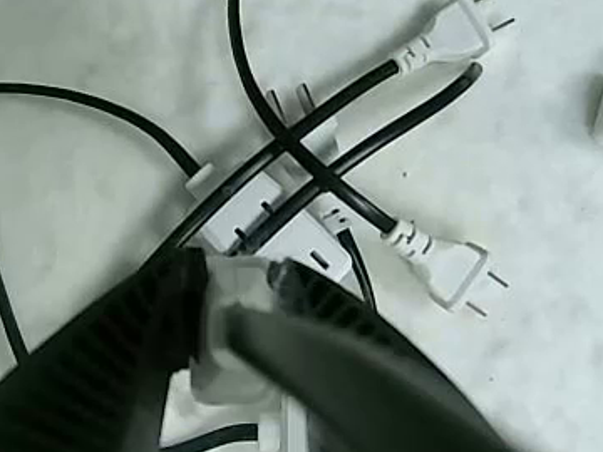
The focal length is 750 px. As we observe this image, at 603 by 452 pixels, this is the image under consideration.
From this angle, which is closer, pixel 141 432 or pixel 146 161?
pixel 141 432

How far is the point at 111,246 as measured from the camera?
23.9 centimetres

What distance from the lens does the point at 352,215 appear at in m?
0.258

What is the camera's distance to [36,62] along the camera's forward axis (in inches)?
9.56

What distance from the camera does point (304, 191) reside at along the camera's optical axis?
0.239 m

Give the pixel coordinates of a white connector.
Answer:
(228, 350)

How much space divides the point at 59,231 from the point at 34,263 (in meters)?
0.012

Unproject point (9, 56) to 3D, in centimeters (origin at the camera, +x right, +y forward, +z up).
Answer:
(-9.5, 24.1, 5.6)

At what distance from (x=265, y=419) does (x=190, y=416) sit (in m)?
0.023

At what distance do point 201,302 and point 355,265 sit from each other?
0.441 feet

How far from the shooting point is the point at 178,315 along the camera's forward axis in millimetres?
118

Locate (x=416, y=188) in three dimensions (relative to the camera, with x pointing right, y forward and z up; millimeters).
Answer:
(40, 265, 13)

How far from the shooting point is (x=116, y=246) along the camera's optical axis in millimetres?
240

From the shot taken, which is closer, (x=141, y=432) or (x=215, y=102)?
(x=141, y=432)

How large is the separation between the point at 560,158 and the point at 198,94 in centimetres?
13.4

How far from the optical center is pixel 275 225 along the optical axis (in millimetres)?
235

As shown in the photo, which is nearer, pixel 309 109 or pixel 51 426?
pixel 51 426

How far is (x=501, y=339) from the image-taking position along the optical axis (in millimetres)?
263
